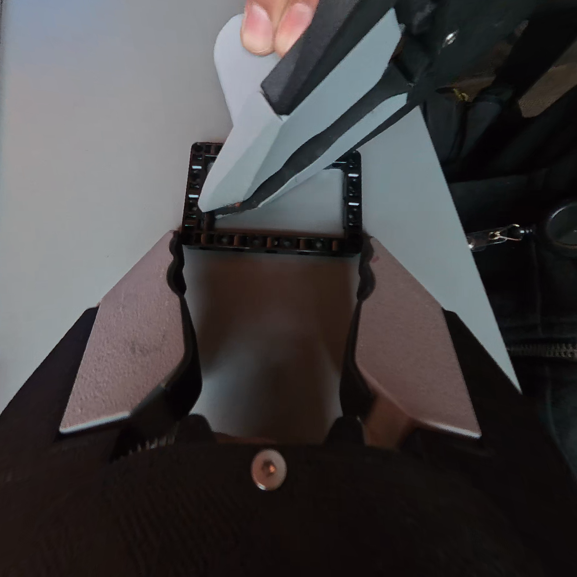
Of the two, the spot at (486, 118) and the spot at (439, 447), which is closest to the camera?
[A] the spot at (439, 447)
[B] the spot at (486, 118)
A
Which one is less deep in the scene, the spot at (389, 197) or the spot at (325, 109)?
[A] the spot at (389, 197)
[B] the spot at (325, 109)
B
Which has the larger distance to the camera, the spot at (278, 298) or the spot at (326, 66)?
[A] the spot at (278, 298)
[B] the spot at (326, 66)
A
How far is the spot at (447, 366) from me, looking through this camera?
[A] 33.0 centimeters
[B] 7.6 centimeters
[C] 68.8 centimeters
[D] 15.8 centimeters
B
